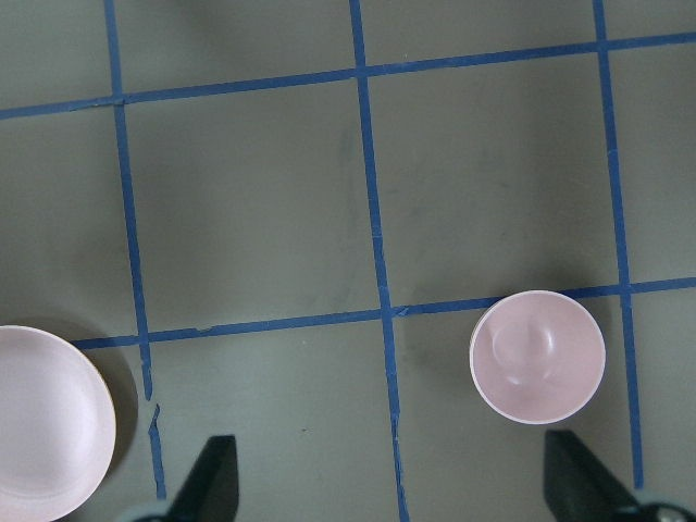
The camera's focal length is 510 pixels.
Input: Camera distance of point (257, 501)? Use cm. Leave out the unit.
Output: 50.3
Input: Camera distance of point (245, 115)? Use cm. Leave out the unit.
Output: 49.4
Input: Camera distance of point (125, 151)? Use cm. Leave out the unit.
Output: 49.7
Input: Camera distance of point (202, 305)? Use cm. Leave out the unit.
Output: 49.9
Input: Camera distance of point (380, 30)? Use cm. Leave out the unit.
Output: 49.0
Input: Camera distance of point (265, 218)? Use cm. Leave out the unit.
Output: 49.7
